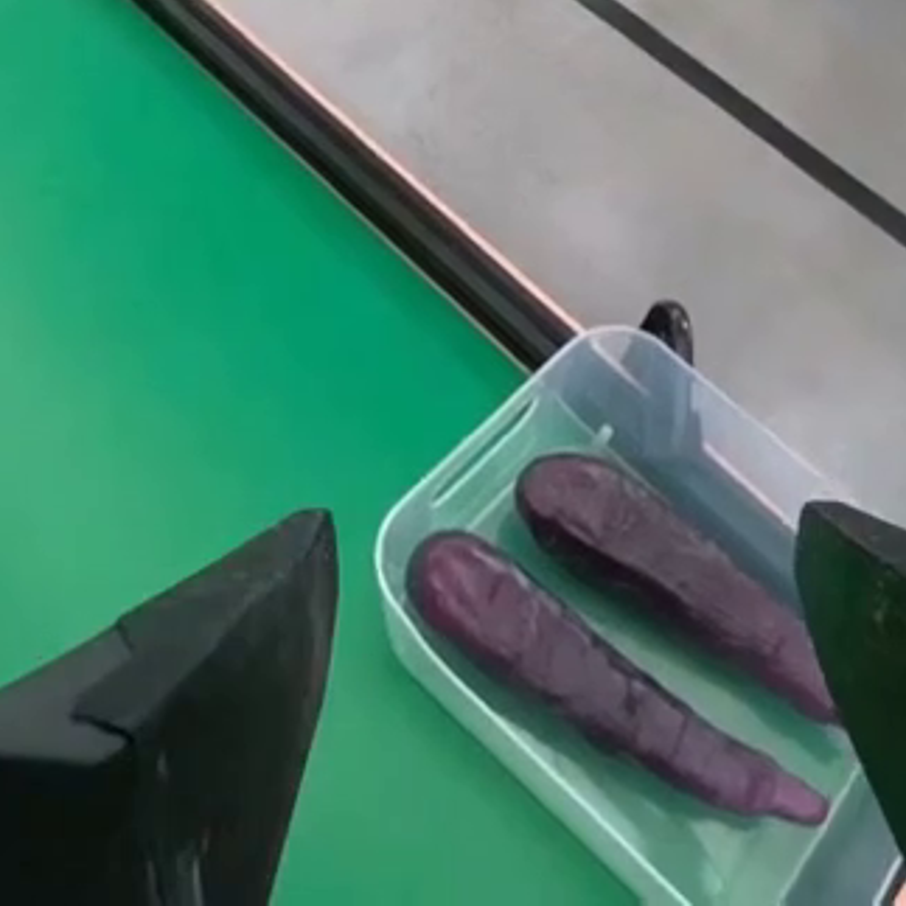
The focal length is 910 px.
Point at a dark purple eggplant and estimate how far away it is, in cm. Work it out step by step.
Location: (528, 640)
Edge pixels: (414, 552), (761, 815)
Apparent size = sqrt((761 - 414)^2 + (815 - 552)^2) = 435 px
Real size: about 14.9 cm
Distance = focal length * real size / apparent size = 910 * 14.9 / 435 = 31.2 cm
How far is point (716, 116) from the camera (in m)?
1.708
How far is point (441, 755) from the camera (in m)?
0.332
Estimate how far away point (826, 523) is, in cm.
9.9
